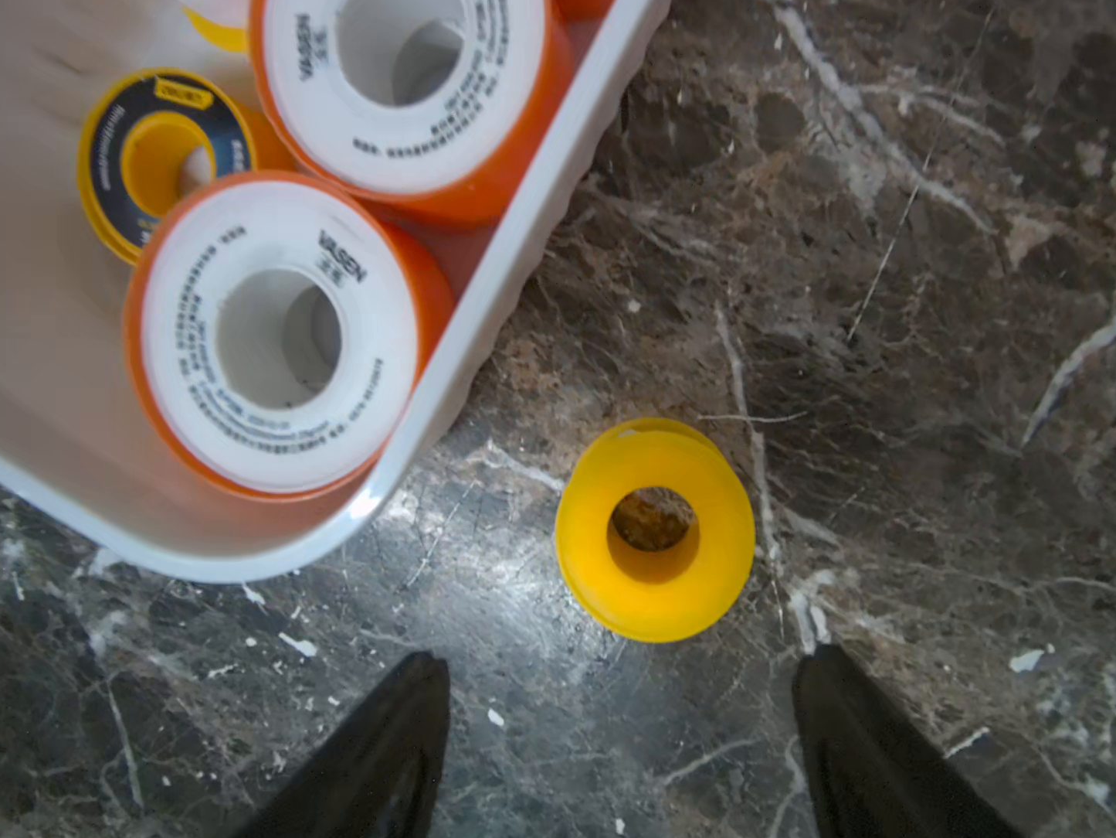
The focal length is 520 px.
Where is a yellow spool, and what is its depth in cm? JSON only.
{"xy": [657, 596], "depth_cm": 15.1}
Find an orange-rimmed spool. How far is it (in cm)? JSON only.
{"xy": [286, 306], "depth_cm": 12.9}
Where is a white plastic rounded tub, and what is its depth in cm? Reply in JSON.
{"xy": [14, 28], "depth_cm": 14.0}
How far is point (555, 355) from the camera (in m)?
0.174
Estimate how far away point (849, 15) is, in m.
0.162
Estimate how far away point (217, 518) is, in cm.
12.5
